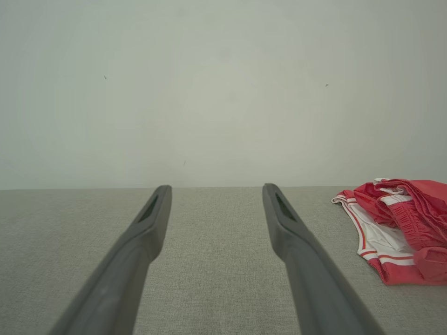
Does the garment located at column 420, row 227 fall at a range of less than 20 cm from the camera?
no

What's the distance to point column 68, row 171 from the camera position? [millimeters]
711 mm

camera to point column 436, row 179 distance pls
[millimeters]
636 mm

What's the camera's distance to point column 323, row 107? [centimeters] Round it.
60 cm

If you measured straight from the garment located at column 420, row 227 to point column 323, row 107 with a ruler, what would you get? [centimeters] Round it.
42 cm

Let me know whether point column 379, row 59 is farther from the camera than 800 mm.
no

